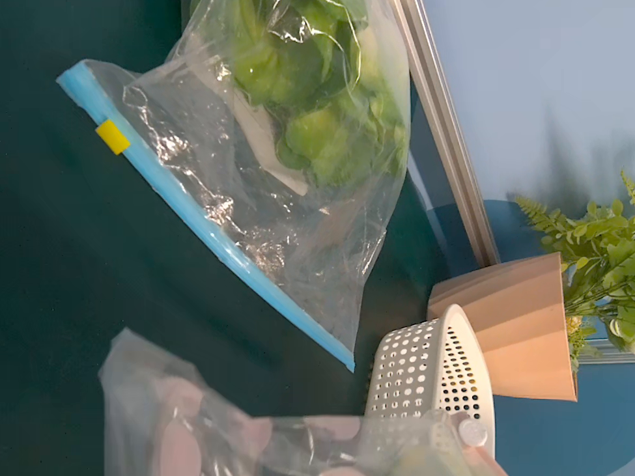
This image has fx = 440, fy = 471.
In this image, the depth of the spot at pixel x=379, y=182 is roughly 13 inches.
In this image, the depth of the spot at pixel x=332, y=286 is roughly 13 inches.
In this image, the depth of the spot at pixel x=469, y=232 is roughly 26 inches.
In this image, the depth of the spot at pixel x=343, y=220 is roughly 13 inches.
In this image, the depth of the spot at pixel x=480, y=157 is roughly 24 inches.
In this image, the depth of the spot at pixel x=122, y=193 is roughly 9 inches.
